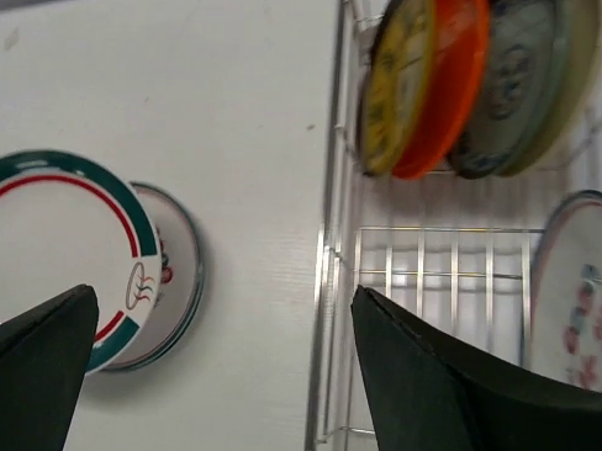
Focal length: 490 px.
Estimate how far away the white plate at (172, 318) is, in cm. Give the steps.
True size ≈ 16.8 cm
Edges: (150, 362), (173, 198)
Size in pixels = √((173 − 150)² + (362 − 198)²) = 166 px
Distance from the camera = focal length × true size ÷ size in pixels = 490 × 16.8 ÷ 166 = 49.6 cm
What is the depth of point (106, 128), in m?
0.59
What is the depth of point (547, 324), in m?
0.35
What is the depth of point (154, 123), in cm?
56.5
